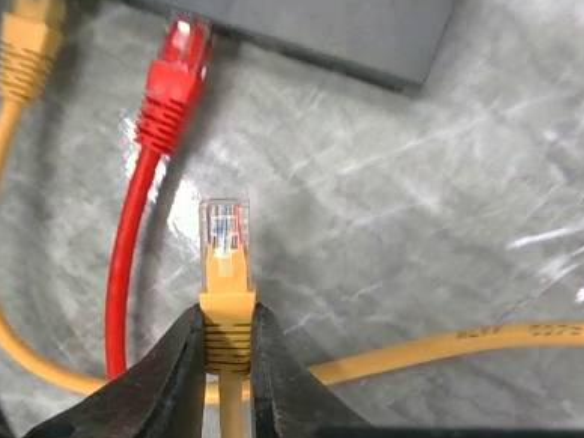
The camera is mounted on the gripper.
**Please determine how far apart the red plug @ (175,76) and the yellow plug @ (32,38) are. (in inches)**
1.6

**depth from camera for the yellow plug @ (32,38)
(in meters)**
0.154

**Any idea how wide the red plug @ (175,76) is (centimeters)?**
1.4

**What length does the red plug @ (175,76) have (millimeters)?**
34

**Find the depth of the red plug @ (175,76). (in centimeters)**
14.8

